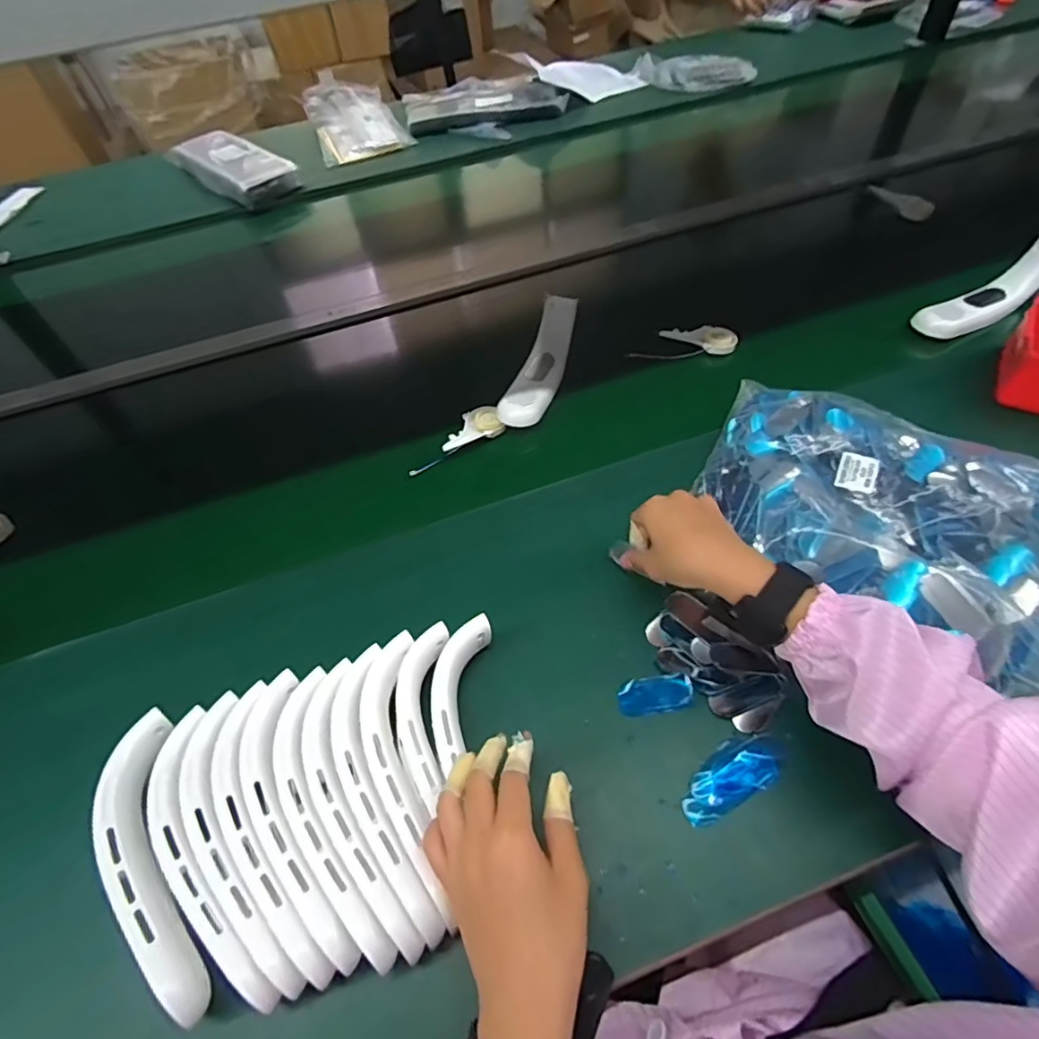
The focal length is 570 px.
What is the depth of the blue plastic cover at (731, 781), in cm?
41.4
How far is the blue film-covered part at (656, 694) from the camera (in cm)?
45.1
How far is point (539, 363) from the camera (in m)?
0.654
